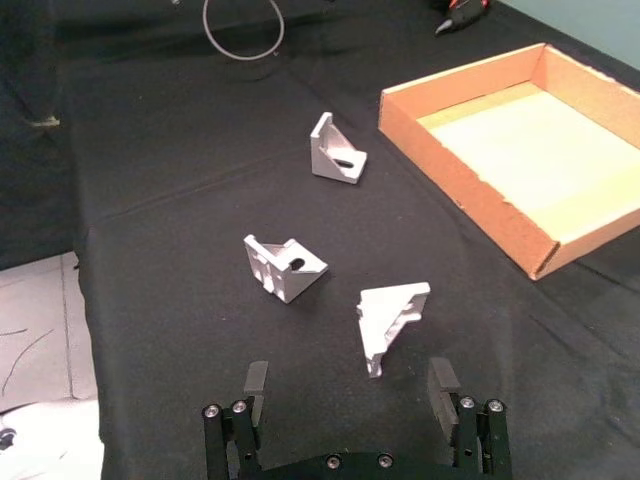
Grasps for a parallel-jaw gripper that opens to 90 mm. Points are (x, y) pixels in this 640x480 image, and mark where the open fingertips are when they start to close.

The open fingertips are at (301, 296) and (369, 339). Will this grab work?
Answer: No

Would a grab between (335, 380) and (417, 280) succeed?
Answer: Yes

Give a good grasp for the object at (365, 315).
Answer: [[343, 301], [413, 349]]

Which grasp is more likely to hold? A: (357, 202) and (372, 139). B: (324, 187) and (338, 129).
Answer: B

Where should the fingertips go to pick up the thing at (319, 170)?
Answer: [[315, 188], [349, 129]]

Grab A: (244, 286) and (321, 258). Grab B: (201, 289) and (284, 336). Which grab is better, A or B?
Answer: A

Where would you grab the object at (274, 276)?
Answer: [[243, 252], [320, 297]]

